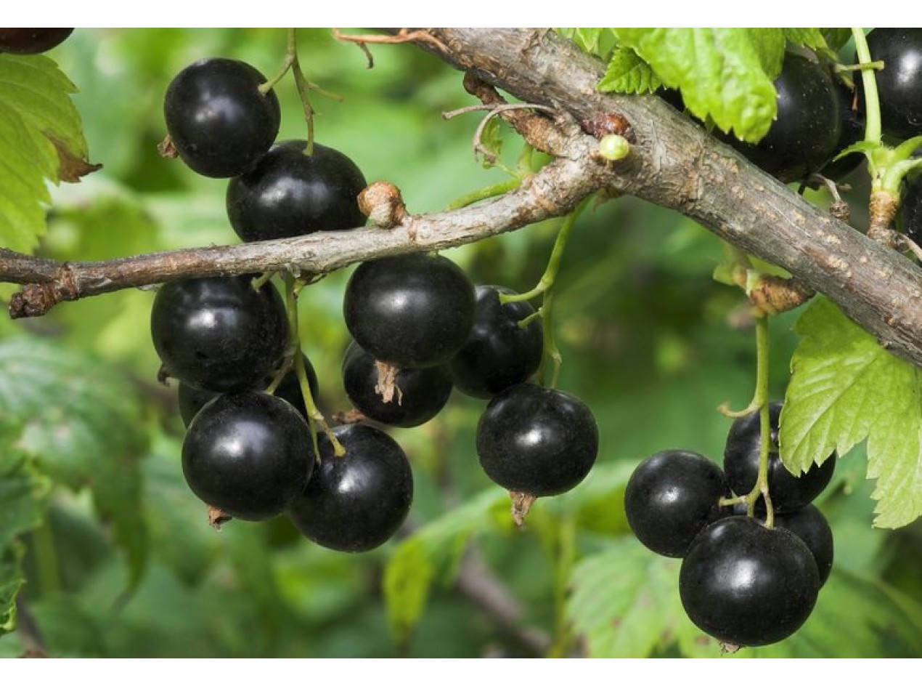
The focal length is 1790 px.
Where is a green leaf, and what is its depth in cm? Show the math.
Position in the image: (717, 71)
Opposite edges: (615, 29), (774, 97)
Apparent span = √((774 − 615)² + (97 − 29)²) = 173 px
Physical span ≈ 1.4 cm
Distance from the camera = focal length × physical span ÷ apparent span = 1790 × 1.4 ÷ 173 = 14.5 cm
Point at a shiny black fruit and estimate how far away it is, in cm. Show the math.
Position in the image: (748, 583)
Opposite edges: (680, 570), (817, 592)
Apparent span = √((817 − 680)² + (592 − 570)²) = 139 px
Physical span ≈ 1.2 cm
Distance from the camera = focal length × physical span ÷ apparent span = 1790 × 1.2 ÷ 139 = 15.5 cm
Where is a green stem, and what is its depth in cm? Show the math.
Position in the image: (762, 426)
Opposite edges: (764, 317), (767, 525)
Apparent span = √((767 − 764)² + (525 − 317)²) = 208 px
Physical span ≈ 1.9 cm
Distance from the camera = focal length × physical span ÷ apparent span = 1790 × 1.9 ÷ 208 = 16.4 cm
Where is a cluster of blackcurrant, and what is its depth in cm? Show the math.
Position in the image: (380, 361)
Opposite edges: (166, 95), (528, 501)
Apparent span = √((528 − 166)² + (501 − 95)²) = 544 px
Physical span ≈ 5.0 cm
Distance from the camera = focal length × physical span ÷ apparent span = 1790 × 5.0 ÷ 544 = 16.5 cm
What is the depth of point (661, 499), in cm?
16.5
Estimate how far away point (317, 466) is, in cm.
16.6
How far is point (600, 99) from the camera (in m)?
0.153
